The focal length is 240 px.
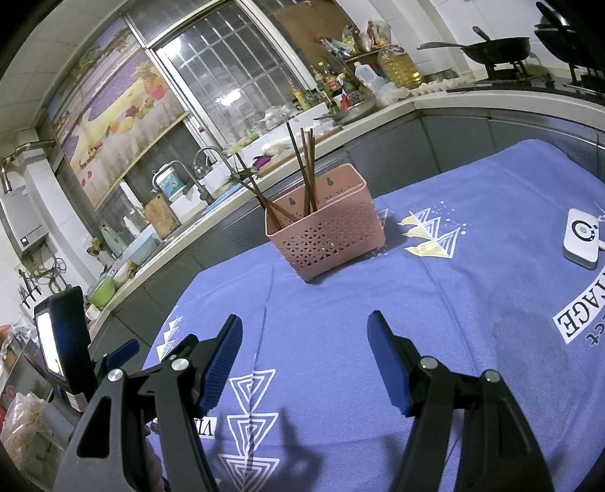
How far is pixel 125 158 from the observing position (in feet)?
3.916

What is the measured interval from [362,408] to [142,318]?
1318 mm

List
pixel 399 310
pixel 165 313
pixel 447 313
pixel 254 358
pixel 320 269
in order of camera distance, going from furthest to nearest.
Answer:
pixel 165 313 > pixel 320 269 > pixel 254 358 > pixel 399 310 > pixel 447 313

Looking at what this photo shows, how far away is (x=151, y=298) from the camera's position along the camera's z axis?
1016 millimetres

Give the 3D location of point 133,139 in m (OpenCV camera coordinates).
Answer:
(-1.118, -0.725, 1.156)

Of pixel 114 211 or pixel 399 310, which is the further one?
pixel 114 211

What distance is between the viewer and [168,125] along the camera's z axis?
46.51 inches

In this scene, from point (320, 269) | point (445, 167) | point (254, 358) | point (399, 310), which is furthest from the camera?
point (445, 167)

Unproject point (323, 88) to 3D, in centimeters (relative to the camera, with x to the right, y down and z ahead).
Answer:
(12.4, -94.4, 118.3)

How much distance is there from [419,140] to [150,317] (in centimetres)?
158.5

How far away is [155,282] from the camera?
98.5 cm

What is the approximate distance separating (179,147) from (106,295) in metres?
1.048

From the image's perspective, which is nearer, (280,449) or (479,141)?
(280,449)

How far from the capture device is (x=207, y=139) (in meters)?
1.275

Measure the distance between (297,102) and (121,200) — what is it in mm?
1377

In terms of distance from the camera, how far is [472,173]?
0.377m

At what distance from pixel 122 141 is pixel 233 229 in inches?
45.75

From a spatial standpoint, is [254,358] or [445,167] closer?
[254,358]

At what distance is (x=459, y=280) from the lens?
233 millimetres

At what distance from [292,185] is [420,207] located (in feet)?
1.875

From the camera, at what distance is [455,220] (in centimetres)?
31.2

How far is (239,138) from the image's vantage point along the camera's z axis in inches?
55.42

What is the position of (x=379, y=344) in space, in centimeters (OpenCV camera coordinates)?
(3.5, 4.4, 9.6)
